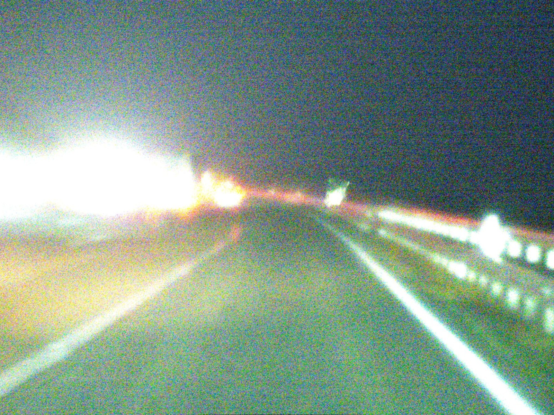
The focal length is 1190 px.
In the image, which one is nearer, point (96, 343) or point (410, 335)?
point (96, 343)

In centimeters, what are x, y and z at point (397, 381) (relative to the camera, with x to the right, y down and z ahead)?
(99, 141, 972)

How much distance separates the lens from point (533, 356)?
11.4m

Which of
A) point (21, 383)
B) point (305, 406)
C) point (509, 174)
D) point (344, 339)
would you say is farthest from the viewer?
point (509, 174)

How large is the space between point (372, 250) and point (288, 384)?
20.0 metres

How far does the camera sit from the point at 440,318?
14.4 m

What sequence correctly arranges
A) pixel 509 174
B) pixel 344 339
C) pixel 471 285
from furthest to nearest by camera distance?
pixel 471 285
pixel 509 174
pixel 344 339

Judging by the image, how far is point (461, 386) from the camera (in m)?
9.36

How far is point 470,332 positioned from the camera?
12930 mm

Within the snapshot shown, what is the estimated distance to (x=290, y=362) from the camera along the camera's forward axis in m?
10.3

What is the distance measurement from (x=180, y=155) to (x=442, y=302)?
62360mm

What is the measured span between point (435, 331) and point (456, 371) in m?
2.93

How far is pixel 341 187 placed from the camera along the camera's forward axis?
66083 millimetres

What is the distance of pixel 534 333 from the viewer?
13.3m

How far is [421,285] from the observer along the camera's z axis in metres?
18.9

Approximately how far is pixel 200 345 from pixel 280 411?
3502 mm

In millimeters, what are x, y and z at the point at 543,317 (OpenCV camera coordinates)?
(3308, 1354, 14761)

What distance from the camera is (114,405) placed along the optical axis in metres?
8.21

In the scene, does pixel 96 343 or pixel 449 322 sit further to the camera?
pixel 449 322

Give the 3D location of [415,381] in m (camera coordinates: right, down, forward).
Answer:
(1.12, 1.40, 9.61)

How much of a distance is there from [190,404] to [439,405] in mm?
1794

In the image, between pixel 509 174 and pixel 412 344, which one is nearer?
pixel 412 344

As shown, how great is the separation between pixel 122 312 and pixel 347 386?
5.53 meters
